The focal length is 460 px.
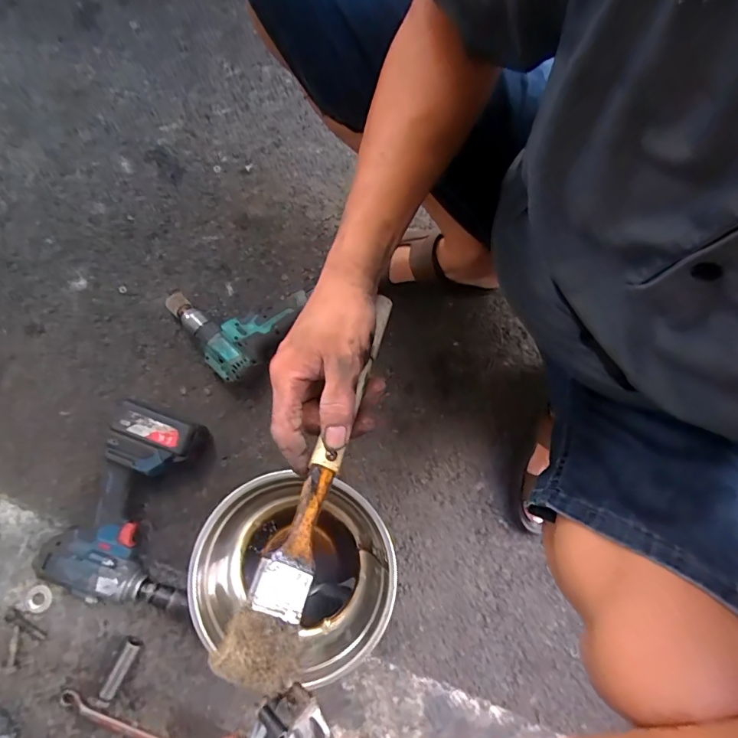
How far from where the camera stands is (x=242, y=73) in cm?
79.6

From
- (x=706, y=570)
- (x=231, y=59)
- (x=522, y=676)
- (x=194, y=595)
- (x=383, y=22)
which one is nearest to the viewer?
(x=706, y=570)

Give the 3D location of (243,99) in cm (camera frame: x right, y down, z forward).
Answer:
(-21.5, -46.4, 78.9)

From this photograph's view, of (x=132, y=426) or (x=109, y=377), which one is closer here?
(x=132, y=426)

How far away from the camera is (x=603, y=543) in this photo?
1.038 ft

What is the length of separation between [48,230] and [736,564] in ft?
3.01

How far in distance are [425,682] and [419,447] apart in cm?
31.3

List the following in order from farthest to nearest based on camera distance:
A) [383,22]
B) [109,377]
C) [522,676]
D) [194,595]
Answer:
[109,377] > [522,676] > [194,595] > [383,22]

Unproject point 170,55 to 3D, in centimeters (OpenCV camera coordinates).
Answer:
(-34.8, -55.0, 80.4)

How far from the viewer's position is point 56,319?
702 millimetres

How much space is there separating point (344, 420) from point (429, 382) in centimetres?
41.0

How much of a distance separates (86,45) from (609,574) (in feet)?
3.63

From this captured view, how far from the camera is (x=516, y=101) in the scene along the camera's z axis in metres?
0.43

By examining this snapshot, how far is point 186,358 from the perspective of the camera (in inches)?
27.55

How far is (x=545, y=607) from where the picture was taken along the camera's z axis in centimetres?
64.2

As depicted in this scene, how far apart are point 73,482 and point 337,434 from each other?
21.08 inches

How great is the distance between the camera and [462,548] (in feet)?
2.15

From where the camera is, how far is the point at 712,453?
329mm

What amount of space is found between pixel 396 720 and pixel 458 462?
0.35m

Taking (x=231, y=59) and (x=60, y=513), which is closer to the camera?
(x=60, y=513)

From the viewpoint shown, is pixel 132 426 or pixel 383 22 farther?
pixel 132 426

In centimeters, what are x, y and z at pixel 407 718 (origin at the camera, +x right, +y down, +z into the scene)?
(5.1, 46.2, 60.7)

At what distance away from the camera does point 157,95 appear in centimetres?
79.2
